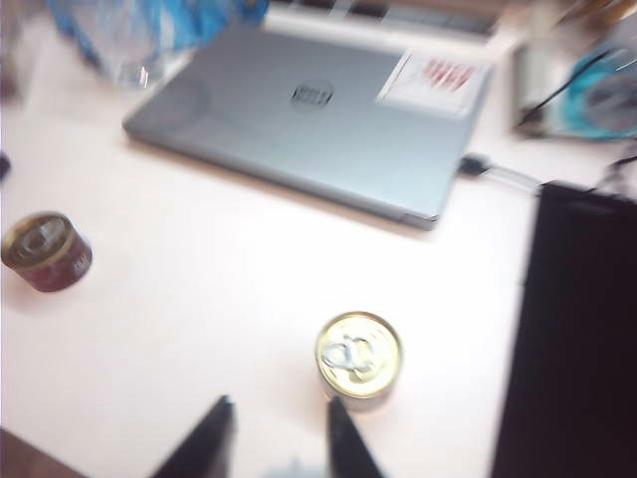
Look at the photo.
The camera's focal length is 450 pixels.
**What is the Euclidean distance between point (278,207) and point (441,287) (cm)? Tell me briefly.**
Around 15.7 centimeters.

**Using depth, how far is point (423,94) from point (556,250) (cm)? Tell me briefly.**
~20.3 centimeters

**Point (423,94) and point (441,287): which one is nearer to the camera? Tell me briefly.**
Point (441,287) is in front.

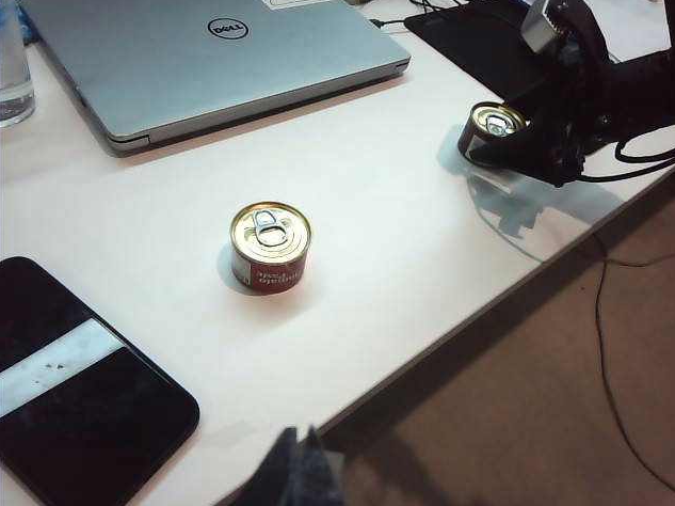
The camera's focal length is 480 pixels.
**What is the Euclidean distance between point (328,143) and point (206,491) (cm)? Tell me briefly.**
Around 30.2 centimeters.

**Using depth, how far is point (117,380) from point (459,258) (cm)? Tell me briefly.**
~25.6 centimeters

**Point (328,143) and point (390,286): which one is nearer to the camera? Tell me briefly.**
Point (390,286) is in front.

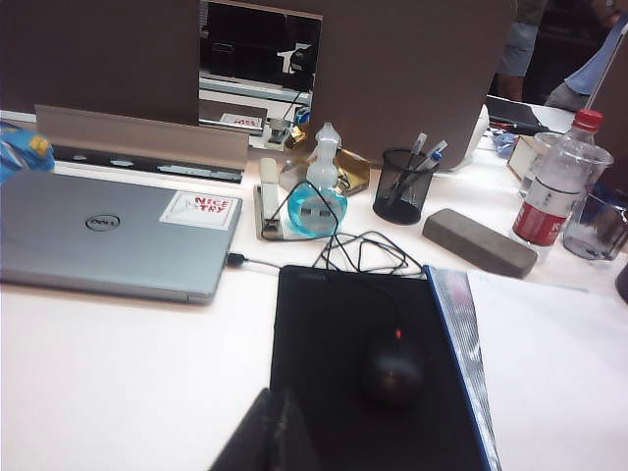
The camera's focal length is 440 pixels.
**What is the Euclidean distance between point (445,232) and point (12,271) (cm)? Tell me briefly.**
Around 55.8 centimeters.

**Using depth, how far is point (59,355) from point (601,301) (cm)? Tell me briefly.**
~64.8 centimeters

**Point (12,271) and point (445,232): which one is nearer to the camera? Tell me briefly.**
Point (12,271) is in front.

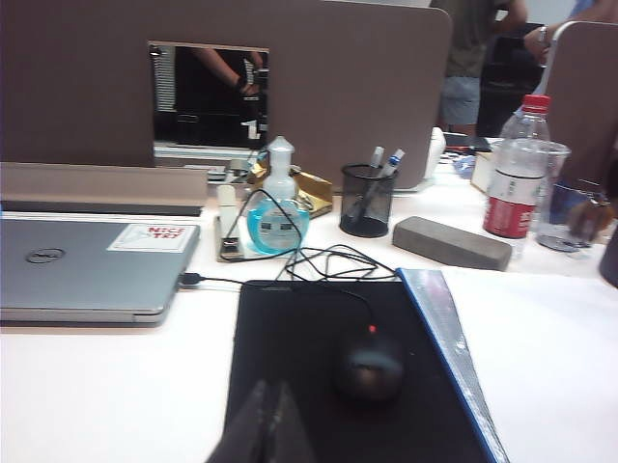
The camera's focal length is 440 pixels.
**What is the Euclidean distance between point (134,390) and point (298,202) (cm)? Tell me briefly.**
Around 32.9 centimeters.

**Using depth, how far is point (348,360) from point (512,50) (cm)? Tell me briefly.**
~348.1 centimeters

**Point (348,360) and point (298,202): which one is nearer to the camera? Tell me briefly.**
Point (348,360) is in front.

